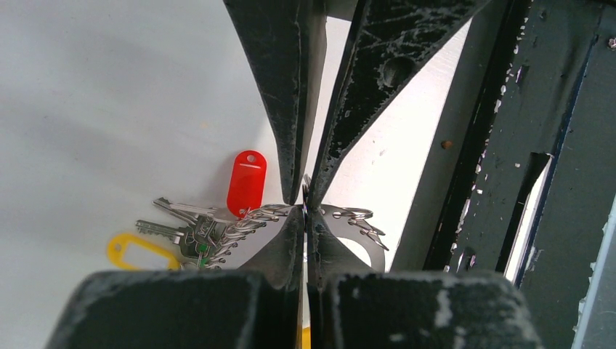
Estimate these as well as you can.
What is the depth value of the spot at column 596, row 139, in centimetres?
25.0 centimetres
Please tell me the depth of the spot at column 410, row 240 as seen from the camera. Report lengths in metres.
0.247 metres
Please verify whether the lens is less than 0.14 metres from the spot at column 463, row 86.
No
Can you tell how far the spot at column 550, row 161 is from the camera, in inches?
9.7 inches
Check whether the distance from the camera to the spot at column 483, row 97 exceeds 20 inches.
No
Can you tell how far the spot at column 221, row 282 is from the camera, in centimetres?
3.3 centimetres
